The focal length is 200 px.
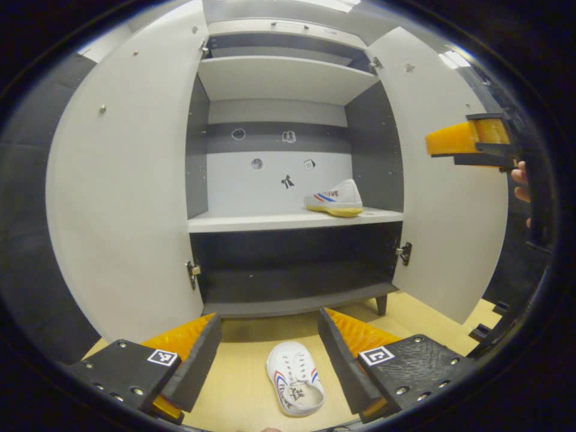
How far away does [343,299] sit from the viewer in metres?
0.390

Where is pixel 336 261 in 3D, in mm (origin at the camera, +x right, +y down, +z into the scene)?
(168, 172, 618)

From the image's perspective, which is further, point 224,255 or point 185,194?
point 224,255

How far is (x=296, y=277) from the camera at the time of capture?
0.512 metres

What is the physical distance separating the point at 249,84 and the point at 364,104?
376mm

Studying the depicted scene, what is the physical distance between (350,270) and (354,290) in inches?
4.89

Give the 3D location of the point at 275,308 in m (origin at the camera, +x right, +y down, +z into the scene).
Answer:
(-0.021, 0.222, 0.364)

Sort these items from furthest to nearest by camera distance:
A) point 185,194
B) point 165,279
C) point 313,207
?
point 313,207 → point 185,194 → point 165,279

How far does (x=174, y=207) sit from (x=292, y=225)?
0.217m

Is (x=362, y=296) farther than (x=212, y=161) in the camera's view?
No

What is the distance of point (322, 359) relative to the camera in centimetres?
30.8

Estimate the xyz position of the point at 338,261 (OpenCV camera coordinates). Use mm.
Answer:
(175, 172, 618)

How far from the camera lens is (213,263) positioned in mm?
576

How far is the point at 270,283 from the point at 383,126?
585 millimetres

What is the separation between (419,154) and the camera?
1.139ft

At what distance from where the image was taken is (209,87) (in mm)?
451

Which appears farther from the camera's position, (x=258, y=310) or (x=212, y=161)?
(x=212, y=161)

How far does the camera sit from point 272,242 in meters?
0.609

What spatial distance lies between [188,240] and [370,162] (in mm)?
546

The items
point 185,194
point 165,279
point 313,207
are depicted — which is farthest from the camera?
point 313,207

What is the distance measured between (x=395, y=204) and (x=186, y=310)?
1.792 ft

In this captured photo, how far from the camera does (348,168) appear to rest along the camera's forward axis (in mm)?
645

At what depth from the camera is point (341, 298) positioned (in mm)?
395
